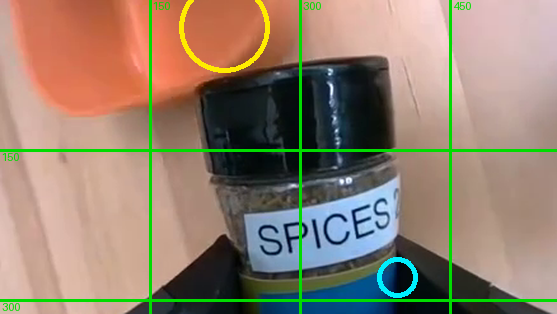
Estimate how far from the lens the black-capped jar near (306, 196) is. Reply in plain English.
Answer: That's 8.1 centimeters.
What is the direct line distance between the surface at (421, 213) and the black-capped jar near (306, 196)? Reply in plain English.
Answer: I'd say 11.3 centimeters.
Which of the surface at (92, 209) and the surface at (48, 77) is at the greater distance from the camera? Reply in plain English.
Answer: the surface at (92, 209)
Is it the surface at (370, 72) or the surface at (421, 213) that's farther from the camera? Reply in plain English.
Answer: Looks like the surface at (421, 213).
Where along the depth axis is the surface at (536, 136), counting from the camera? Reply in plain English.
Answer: The depth is 16.2 centimeters.
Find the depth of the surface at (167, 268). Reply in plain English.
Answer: Estimated at 22.5 centimeters.
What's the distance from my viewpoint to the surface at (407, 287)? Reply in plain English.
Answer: About 8.9 centimeters from the camera.
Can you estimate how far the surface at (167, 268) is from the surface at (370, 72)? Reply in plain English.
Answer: My estimate is 18.0 centimeters.
